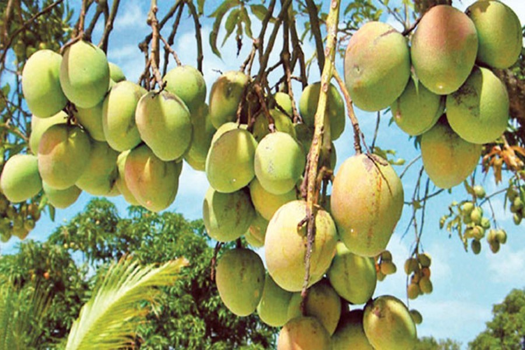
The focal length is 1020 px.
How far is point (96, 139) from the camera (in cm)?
138.3
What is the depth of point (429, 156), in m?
1.230
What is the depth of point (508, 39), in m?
1.218
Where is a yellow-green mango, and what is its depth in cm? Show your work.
Location: (366, 203)
Endpoints: (365, 255), (367, 155)
Apparent size = √((367 − 365)² + (255 − 155)²) = 100 px
Physical size ≈ 11.3 cm
Distance = focal length × physical size / apparent size = 1020 × 11.3 / 100 = 115.3 cm
